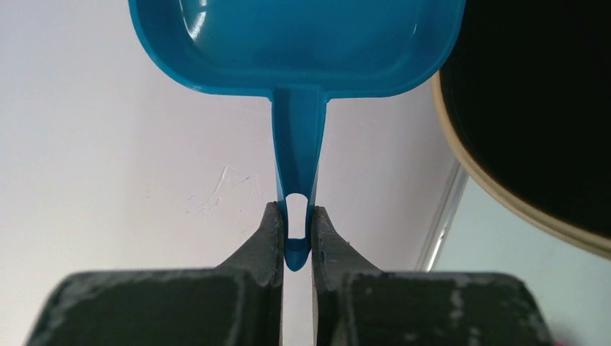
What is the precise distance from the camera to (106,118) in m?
0.343

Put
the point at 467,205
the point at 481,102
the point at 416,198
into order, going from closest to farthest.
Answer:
the point at 481,102 < the point at 467,205 < the point at 416,198

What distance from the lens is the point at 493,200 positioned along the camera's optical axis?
0.409 m

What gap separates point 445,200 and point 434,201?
0.029m

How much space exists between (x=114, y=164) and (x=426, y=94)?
1.437 feet

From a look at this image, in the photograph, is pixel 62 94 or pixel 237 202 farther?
pixel 237 202

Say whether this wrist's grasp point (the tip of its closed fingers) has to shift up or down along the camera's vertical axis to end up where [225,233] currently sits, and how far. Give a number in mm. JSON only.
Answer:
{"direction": "down", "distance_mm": 65}

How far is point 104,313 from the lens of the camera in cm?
3.1

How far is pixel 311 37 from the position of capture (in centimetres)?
12.3

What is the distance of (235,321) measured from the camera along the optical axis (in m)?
0.031

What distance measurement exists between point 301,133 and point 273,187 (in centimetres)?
31.8

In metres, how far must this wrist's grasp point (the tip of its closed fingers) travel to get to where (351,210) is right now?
0.348

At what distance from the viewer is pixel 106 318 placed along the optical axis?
31 mm

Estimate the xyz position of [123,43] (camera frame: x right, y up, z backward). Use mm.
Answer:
(-197, 140, -329)

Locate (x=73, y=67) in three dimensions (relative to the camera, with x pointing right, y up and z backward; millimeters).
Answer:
(-244, 111, -320)

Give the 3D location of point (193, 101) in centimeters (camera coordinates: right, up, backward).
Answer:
(-13.5, 8.7, -36.8)

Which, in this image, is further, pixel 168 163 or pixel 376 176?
pixel 376 176

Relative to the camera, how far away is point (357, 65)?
0.413 ft

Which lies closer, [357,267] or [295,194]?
[357,267]

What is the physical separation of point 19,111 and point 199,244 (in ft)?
0.795

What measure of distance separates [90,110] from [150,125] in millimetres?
61

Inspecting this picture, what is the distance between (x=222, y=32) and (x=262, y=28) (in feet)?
0.053

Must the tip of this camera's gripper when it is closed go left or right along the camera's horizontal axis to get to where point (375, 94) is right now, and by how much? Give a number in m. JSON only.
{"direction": "right", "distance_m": 0.027}

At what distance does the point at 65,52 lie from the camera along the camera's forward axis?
31.4 cm

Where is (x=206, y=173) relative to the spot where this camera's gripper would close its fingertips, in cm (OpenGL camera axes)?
(-12.8, 1.9, -24.8)

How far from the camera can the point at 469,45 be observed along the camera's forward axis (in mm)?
154

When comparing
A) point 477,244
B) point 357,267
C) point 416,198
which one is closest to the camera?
point 357,267
